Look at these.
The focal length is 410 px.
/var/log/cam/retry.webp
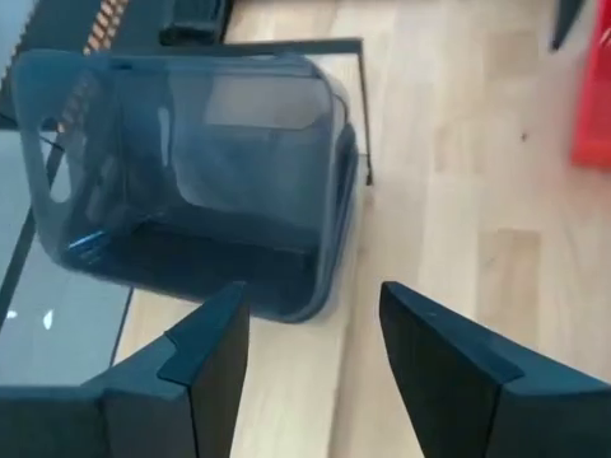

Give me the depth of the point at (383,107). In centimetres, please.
43
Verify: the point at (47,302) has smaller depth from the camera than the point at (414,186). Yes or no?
No
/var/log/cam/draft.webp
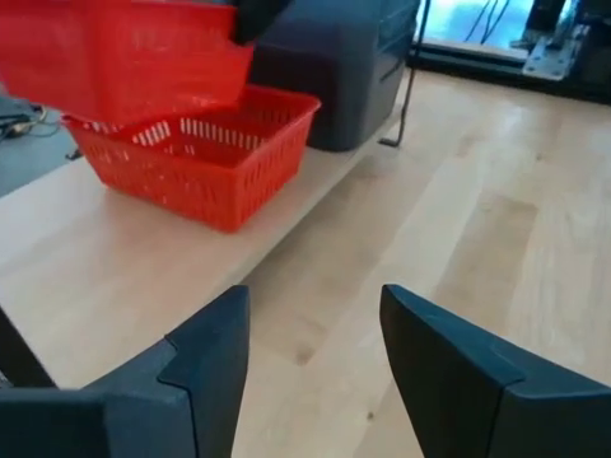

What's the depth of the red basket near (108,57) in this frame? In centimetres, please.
17
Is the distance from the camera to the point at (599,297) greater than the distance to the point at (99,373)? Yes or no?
Yes
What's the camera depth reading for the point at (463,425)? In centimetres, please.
7
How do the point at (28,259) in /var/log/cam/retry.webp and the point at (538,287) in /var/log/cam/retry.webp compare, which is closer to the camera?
point at (538,287) in /var/log/cam/retry.webp
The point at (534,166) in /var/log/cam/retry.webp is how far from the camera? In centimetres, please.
37
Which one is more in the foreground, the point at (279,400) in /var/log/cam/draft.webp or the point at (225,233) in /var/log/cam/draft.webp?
point at (279,400) in /var/log/cam/draft.webp
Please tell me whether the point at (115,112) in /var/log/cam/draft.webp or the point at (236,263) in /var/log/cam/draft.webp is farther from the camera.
point at (236,263) in /var/log/cam/draft.webp
